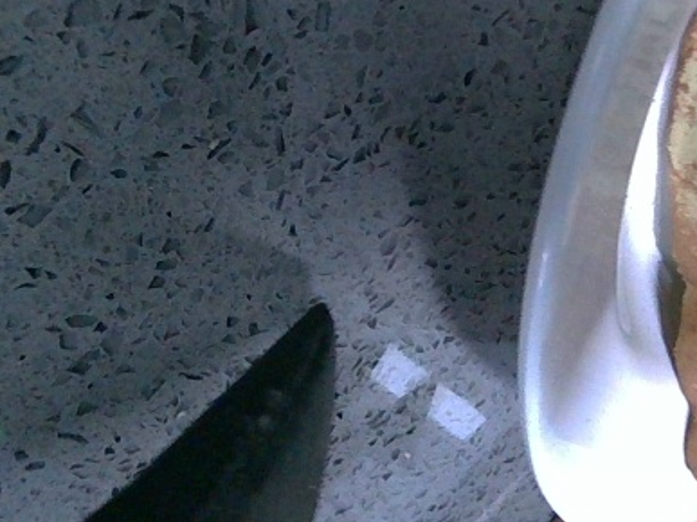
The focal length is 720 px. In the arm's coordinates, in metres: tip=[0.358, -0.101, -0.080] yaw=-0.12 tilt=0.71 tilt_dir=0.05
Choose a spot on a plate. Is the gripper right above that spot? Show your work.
Plate: pixel (602, 400)
Where the gripper would land: (524, 333)
Error right in the image ~ 0.019 m
Error up in the image ~ -0.021 m
Image right, in the arm's axes = (cos(yaw), sin(yaw)) = (cos(-0.12), sin(-0.12)) = (0.993, -0.120)
Image up, in the arm's axes = (-sin(yaw), cos(yaw)) = (0.120, 0.993)
Move = error right * image right + error up * image up = 0.019 * (0.993, -0.120) + (-0.021) * (0.120, 0.993) = (0.016, -0.023) m
Target = tip + move = (0.358, -0.101) + (0.016, -0.023) = (0.374, -0.124) m
Distance to move = sqrt(0.016**2 + (-0.023)**2) = 0.028 m
Lined up (within 0.02 m)? 0.028 >= 0.02, so no
